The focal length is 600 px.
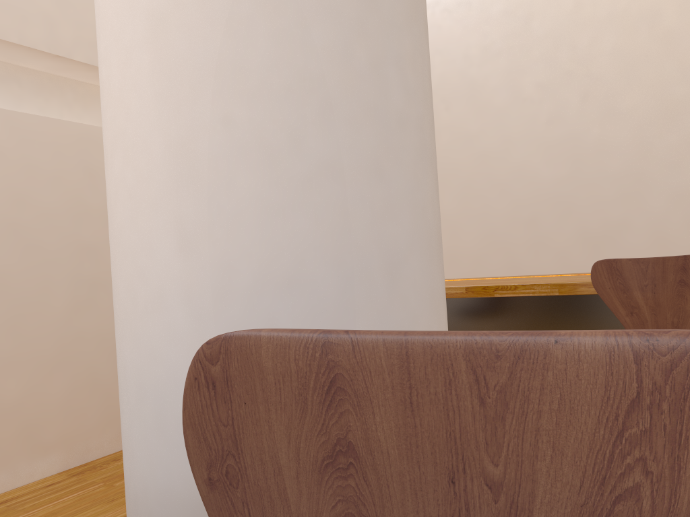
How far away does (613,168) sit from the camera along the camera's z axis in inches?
175

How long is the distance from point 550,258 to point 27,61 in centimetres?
377

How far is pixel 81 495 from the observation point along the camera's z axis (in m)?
2.04

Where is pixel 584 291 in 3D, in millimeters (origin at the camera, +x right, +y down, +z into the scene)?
(878, 120, 2191)

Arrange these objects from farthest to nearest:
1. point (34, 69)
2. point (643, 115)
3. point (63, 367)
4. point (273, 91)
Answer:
point (643, 115), point (34, 69), point (63, 367), point (273, 91)

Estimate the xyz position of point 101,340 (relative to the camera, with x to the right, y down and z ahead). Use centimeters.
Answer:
(-102, 34, 249)

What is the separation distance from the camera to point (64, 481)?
219 centimetres

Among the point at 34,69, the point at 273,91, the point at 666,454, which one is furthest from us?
the point at 34,69

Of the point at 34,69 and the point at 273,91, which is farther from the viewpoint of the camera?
the point at 34,69

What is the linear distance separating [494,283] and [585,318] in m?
0.73

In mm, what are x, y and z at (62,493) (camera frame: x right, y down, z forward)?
(-978, 815, 2068)

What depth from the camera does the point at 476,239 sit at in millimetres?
5006

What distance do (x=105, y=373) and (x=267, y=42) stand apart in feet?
7.31

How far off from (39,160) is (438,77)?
3658mm

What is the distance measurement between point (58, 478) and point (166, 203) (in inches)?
80.2

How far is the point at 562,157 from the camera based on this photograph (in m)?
4.63

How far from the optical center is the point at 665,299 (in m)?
1.86

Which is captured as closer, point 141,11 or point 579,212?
point 141,11

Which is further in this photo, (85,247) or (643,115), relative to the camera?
(643,115)

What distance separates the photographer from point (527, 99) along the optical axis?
4.76m

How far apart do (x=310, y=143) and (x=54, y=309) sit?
206 cm

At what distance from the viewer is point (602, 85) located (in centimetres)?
447

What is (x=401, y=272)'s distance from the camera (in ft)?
2.12
